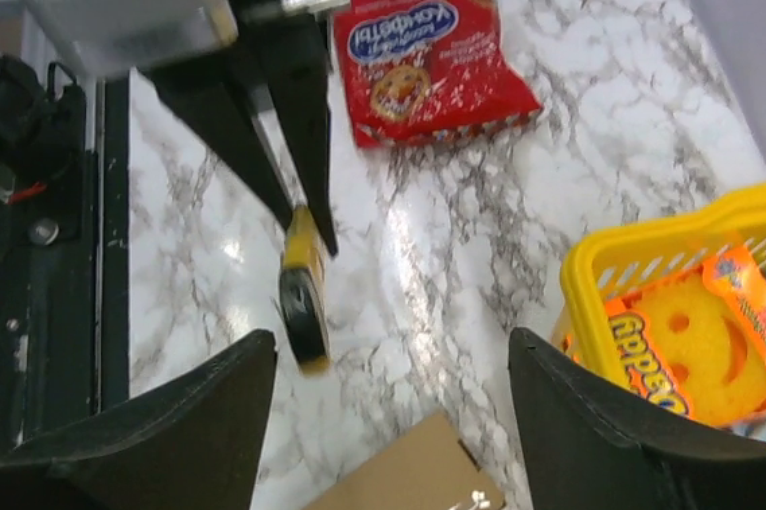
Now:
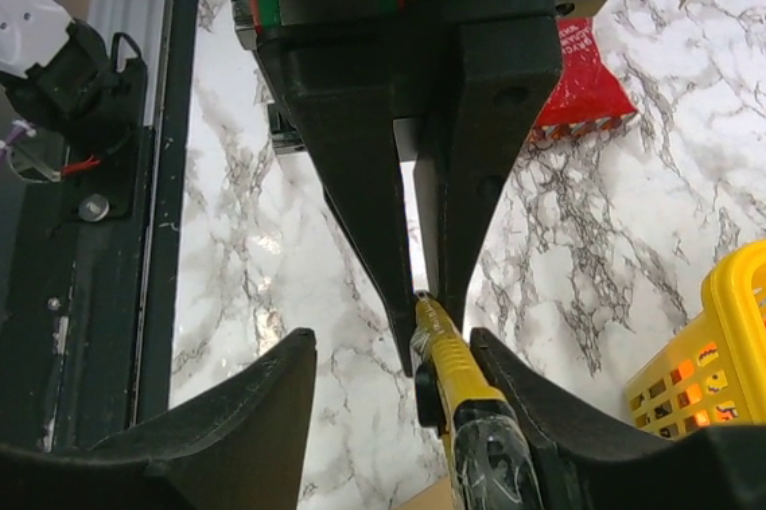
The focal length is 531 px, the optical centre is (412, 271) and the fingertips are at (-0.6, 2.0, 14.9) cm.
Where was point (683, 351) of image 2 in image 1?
[564, 325]
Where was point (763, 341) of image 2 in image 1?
[601, 315]
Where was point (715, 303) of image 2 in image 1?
[566, 287]
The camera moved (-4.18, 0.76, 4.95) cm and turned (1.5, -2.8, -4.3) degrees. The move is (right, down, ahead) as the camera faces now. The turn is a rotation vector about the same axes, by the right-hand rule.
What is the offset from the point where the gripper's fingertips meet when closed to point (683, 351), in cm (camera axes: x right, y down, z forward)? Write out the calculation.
In image 1: (564, 325)
Lens distortion: small
Without the rotation = (564, 325) rotated by (-1.5, 2.8, 4.3) degrees = (588, 352)
Shift in x = 588 − 683 = -95 px
Pixels from centre = 588 − 412 = 176 px
Depth = (focal length × move right − pixels from centre × move ahead) ÷ shift = (531 × (-4.18) − 176 × 4.95) ÷ (-95) = (-2219.58 − 871.2) ÷ (-95) = -3090.78 ÷ (-95) = 32.5 cm
Right of the camera ≈ 16.7 cm
Down from the camera ≈ 5.0 cm
From the fingertips = (right, down, depth) − fingertips = (16.7, 5.0, 32.5) − (-0.6, 2.0, 14.9) = (17.3, 3.0, 17.6) cm
If I closed now, would that point be between the fingertips? no
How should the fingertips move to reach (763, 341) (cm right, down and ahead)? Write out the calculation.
In image 1: (601, 315)
Lens distortion: small
Without the rotation = (601, 315) rotated by (-1.5, 2.8, 4.3) degrees = (627, 345)
Shift in x = 627 − 763 = -136 px
Pixels from centre = 627 − 412 = 215 px
Depth = (focal length × move right − pixels from centre × move ahead) ÷ shift = (531 × (-4.18) − 215 × 4.95) ÷ (-136) = (-2219.58 − 1064.25) ÷ (-136) = -3283.83 ÷ (-136) = 24.1 cm
Right of the camera ≈ 16.2 cm
Down from the camera ≈ 3.2 cm
From the fingertips = (right, down, depth) − fingertips = (16.2, 3.2, 24.1) − (-0.6, 2.0, 14.9) = (16.8, 1.2, 9.2) cm
If I closed now, would that point be between the fingertips? no
